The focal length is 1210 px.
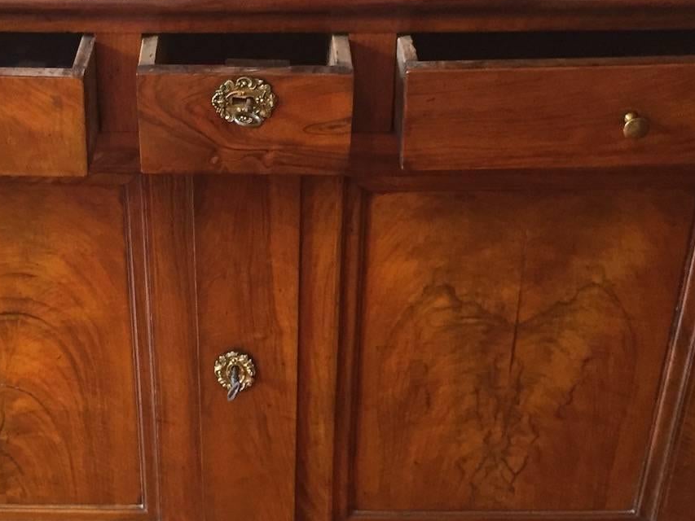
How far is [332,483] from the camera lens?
1.28 meters

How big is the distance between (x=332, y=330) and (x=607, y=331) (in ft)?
0.88

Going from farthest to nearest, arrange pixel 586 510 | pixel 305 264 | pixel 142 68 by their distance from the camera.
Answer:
pixel 586 510 > pixel 305 264 > pixel 142 68

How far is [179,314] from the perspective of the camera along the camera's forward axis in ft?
3.78

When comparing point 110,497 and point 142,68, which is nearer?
point 142,68

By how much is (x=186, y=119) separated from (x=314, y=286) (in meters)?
0.24

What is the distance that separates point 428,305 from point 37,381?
398mm

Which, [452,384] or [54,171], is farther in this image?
[452,384]

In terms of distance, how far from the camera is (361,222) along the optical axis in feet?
3.65

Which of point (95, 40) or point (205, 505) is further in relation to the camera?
point (205, 505)

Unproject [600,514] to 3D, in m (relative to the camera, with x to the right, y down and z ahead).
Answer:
(0.27, 0.27, 1.34)

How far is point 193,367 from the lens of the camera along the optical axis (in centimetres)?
119

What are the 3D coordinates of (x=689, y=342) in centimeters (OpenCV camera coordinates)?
(33, 8, 121)

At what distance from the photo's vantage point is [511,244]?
114 cm

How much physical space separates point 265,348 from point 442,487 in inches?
10.6

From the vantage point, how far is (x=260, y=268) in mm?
1115

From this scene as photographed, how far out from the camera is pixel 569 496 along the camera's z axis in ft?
4.34

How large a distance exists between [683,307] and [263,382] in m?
0.41

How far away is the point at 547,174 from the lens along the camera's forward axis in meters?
1.09

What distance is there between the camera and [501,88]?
3.17ft

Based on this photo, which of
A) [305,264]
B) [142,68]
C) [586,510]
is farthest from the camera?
[586,510]

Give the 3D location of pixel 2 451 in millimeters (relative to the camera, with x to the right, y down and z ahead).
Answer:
(-361, 200, 1250)

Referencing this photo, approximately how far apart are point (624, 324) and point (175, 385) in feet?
1.45
